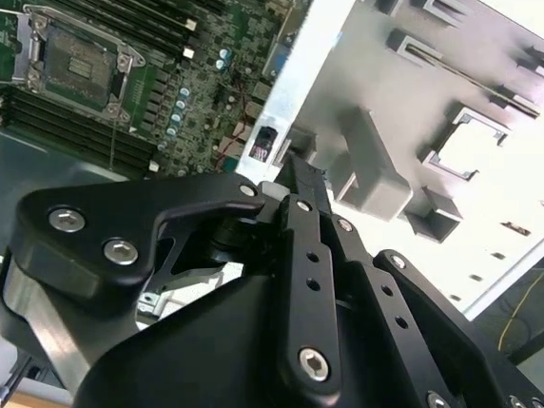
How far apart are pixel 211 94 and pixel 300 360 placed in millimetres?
305

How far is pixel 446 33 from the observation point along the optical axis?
311 millimetres

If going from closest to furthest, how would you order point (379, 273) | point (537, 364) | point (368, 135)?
point (379, 273), point (368, 135), point (537, 364)

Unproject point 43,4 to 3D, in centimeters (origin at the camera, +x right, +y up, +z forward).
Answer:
(-18.6, 16.2, 30.1)

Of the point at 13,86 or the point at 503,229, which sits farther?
the point at 503,229

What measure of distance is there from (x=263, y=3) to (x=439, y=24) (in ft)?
0.484

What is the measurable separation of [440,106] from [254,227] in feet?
0.987

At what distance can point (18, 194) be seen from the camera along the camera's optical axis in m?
0.310

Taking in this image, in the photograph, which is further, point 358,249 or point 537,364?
point 537,364

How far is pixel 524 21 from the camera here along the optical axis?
1.006 ft

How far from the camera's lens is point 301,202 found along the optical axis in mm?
124

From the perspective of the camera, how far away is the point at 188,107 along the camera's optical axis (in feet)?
1.127

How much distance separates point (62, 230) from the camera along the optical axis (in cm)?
7.0

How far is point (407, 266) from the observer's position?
117 millimetres

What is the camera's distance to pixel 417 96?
0.340 m

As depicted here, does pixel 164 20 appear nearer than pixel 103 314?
No

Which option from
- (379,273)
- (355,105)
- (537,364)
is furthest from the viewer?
(537,364)

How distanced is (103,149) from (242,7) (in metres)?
0.191

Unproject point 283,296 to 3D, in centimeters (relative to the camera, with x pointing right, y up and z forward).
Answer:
(0.2, -1.9, 7.6)

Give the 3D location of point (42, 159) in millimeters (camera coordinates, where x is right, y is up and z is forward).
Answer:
(-218, 43, 356)

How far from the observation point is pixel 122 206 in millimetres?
83

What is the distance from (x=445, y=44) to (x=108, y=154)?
1.072 ft

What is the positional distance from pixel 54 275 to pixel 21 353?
457mm
